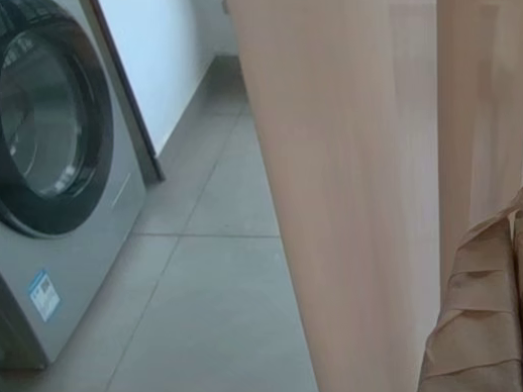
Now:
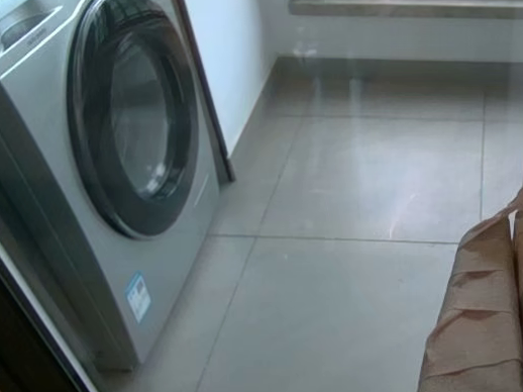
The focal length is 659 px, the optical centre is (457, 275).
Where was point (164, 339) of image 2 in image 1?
[77, 338]
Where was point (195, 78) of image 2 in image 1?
[110, 78]
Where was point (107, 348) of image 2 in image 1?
[14, 347]
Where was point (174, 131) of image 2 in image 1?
[84, 131]
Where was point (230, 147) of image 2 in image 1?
[158, 146]
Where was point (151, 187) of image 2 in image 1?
[59, 186]
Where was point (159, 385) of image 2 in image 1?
[70, 383]
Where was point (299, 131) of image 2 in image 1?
[233, 130]
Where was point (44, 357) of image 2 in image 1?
out of view
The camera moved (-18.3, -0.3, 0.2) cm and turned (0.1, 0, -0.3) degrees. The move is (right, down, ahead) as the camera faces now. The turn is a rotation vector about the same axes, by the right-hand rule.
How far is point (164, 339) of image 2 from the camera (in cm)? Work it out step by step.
Match in image 1: (77, 338)
Lens distortion: small
With the camera's turn undone = (77, 338) rotated by (-0.1, 0, 0.3) degrees = (77, 337)
Shift in x = 77 - 164 = -87 px
Pixels from centre = 77 - 457 = -380 px
Depth = (focal length · move right - pixels from centre · move ahead) / shift = (659 · (-18.3) - (-380) · 0.2) / (-87) = (-12059.7 - (-76)) / (-87) = -11983.7 / (-87) = 137.7 cm
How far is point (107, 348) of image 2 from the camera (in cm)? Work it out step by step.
Match in image 1: (14, 347)
Lens distortion: small
With the camera's turn undone = (14, 347) rotated by (-0.1, 0, 0.3) degrees = (14, 346)
Shift in x = 14 - 107 = -93 px
Pixels from centre = 14 - 457 = -443 px
Depth = (focal length · move right - pixels from centre · move ahead) / shift = (659 · (-18.3) - (-443) · 0.2) / (-93) = (-12059.7 - (-88.6)) / (-93) = -11971.1 / (-93) = 128.7 cm
